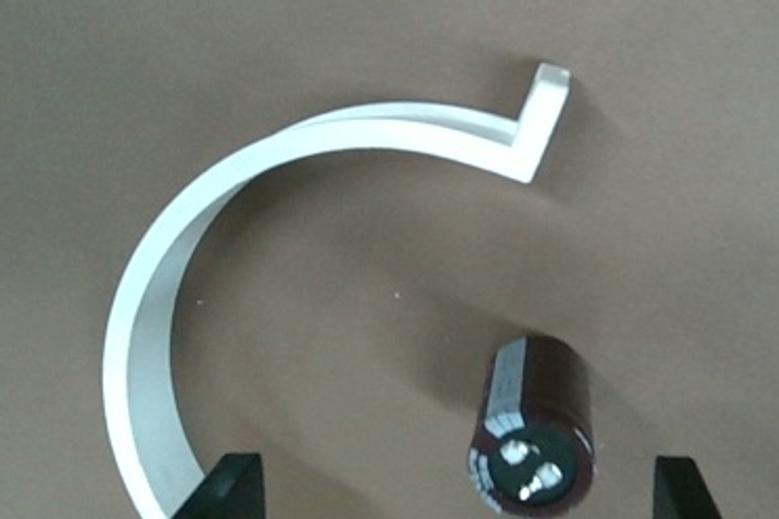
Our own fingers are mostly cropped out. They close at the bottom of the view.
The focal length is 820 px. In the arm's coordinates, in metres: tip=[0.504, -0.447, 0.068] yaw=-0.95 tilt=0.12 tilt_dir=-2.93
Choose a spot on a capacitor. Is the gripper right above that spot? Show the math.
Capacitor: pixel (532, 425)
Going straight down, the gripper lands at: (469, 453)
Offset right in the picture: about 0.015 m
Offset up in the picture: about 0.007 m
Picture right, in the arm's axes = (cos(yaw), sin(yaw)) = (cos(-0.95), sin(-0.95)) = (0.582, -0.813)
Picture up, in the arm's axes = (-sin(yaw), cos(yaw)) = (0.813, 0.582)
Move = offset right * picture right + offset up * picture up = 0.015 * (0.582, -0.813) + 0.007 * (0.813, 0.582) = (0.014, -0.008) m
New position = tip + move = (0.504, -0.447) + (0.014, -0.008) = (0.518, -0.455) m
Length of the move = sqrt(0.014^2 + (-0.008)^2) = 0.016 m
Lined up (within 0.02 m)? 0.016 < 0.02, so yes
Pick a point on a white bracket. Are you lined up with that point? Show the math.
White bracket: pixel (143, 326)
Going straight down, the gripper lands at: (469, 453)
Offset right in the picture: about -0.091 m
Offset up in the picture: about 0.019 m
Picture right, in the arm's axes = (cos(yaw), sin(yaw)) = (cos(-0.95), sin(-0.95)) = (0.582, -0.813)
Picture up, in the arm's axes = (-sin(yaw), cos(yaw)) = (0.813, 0.582)
Move = offset right * picture right + offset up * picture up = -0.091 * (0.582, -0.813) + 0.019 * (0.813, 0.582) = (-0.038, 0.085) m
New position = tip + move = (0.504, -0.447) + (-0.038, 0.085) = (0.466, -0.362) m
Length of the move = sqrt((-0.038)^2 + 0.085^2) = 0.093 m
Lined up (within 0.02 m)? 0.093 >= 0.02, so no
